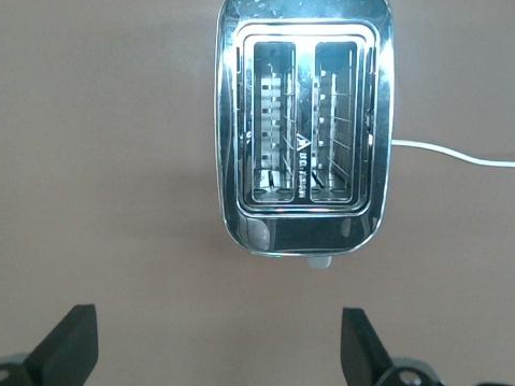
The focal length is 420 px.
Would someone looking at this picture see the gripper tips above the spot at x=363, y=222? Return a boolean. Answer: false
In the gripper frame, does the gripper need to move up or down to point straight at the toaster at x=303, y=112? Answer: up
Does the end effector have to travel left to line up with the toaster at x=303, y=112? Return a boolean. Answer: false
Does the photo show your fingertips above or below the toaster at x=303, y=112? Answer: below
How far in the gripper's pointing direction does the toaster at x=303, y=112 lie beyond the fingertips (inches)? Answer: 8.4
